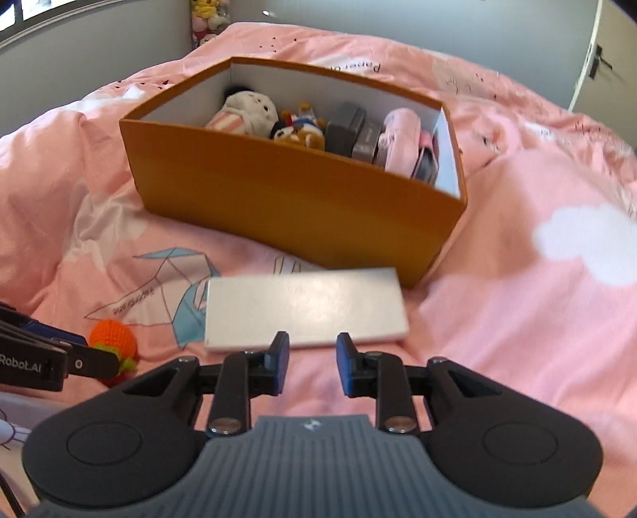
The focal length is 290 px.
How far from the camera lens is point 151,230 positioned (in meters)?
0.263

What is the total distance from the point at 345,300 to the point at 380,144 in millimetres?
186

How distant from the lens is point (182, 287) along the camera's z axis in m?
0.246

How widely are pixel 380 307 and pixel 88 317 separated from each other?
0.832 feet

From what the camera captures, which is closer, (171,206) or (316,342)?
(316,342)

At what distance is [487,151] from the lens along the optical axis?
1.358ft

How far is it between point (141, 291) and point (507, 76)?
6.774 ft

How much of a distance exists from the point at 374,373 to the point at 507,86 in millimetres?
1094

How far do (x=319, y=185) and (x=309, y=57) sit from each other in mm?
584

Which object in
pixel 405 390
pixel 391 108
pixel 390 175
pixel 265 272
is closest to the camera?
pixel 405 390

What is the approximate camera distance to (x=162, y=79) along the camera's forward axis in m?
0.494

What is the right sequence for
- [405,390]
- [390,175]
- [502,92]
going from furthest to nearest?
1. [502,92]
2. [390,175]
3. [405,390]

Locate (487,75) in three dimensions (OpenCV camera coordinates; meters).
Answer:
(0.601, -0.672, 0.732)

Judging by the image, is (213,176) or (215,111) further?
(215,111)

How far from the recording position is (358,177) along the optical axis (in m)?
0.192

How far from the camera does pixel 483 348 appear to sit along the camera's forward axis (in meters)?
0.199

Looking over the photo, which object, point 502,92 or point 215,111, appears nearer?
point 215,111

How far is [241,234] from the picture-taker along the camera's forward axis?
27.1 cm

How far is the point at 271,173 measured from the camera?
209mm

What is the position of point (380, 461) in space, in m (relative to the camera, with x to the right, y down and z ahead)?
(0.012, 0.034, 0.045)

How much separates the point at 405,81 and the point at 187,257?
0.594 meters

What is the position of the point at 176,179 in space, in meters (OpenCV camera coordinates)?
(-0.121, -0.081, 0.239)

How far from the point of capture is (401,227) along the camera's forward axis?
0.215m
